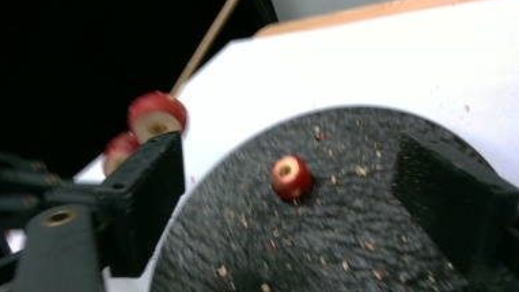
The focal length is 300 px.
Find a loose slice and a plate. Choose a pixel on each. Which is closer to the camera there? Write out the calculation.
Loose slice: pixel (290, 175), depth ≈ 20.1 cm
Plate: pixel (355, 251), depth ≈ 15.8 cm
Depths: 15.8 < 20.1
Closer to the camera: plate
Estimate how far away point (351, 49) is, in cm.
34.8
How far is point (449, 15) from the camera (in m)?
0.301
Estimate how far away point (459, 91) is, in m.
0.218
